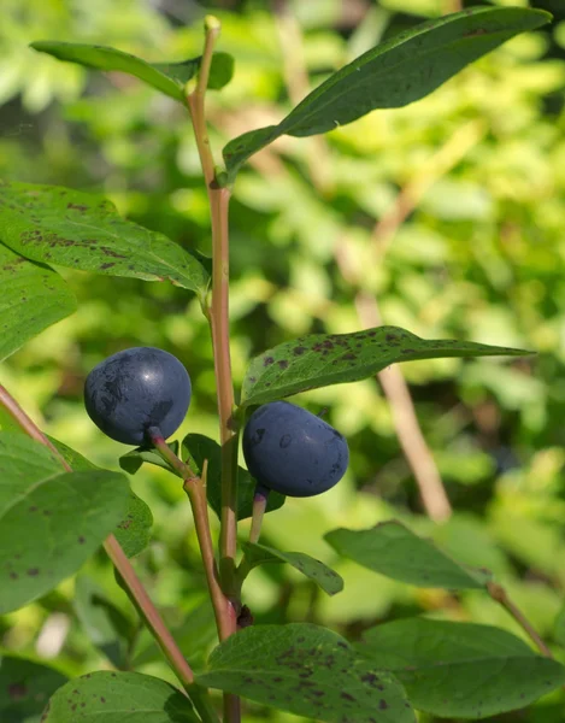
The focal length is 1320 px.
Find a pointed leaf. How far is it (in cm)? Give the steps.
Position in the image: (393, 75)
Edge pixels: (224, 157), (545, 12)
Apparent size = √((545 − 224)² + (157 − 12)²) = 352 px
Real size ≈ 3.4 cm
Distance = focal length × real size / apparent size = 1320 × 3.4 / 352 = 12.8 cm
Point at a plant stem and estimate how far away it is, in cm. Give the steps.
Position in the image: (221, 316)
Edge pixels: (206, 22), (230, 591)
Apparent size = √((230 − 206)² + (591 − 22)²) = 570 px
Real size ≈ 5.2 cm
Distance = focal length × real size / apparent size = 1320 × 5.2 / 570 = 12.0 cm
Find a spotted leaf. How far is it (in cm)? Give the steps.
Position in the image: (347, 360)
Edge pixels: (246, 375), (528, 353)
Apparent size = √((528 − 246)² + (375 − 353)²) = 283 px
Real size ≈ 2.5 cm
Distance = focal length × real size / apparent size = 1320 × 2.5 / 283 = 11.7 cm
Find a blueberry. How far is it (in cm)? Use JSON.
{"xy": [137, 394], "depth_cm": 12.0}
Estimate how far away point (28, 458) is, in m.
0.107
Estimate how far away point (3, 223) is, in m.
0.128
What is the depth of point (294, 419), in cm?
12.1
